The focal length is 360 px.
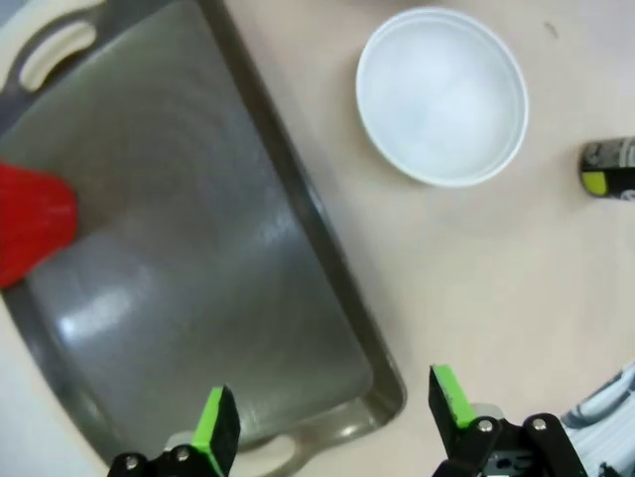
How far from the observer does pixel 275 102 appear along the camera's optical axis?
236 mm

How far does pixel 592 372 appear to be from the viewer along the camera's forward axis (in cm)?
27.5

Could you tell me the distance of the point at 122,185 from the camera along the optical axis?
0.239 metres

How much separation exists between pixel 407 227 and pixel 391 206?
0.062 feet

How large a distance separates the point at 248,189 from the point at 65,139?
162mm

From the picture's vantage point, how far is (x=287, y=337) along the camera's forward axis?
0.849 feet

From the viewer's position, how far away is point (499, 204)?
0.816ft

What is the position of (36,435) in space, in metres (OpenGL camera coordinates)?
(-0.325, -0.221, -0.279)

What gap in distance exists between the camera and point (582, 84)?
23.3 centimetres

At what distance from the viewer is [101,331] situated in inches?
10.05

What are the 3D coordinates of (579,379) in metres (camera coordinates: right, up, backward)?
(0.265, -0.136, -0.276)

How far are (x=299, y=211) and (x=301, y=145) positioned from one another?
45mm

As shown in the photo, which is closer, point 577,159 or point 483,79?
point 483,79

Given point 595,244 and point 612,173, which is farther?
point 595,244

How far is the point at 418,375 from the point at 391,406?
1.39 inches

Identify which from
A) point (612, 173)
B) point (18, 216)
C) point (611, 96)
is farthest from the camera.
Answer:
point (611, 96)

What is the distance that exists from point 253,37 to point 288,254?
0.525 ft

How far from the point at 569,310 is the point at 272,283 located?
0.852 feet

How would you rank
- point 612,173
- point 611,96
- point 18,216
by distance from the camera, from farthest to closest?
point 611,96 > point 612,173 > point 18,216

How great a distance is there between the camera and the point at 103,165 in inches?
9.29

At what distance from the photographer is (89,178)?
237 mm

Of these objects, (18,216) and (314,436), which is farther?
(314,436)

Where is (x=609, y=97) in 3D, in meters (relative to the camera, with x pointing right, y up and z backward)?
(0.273, 0.136, -0.235)
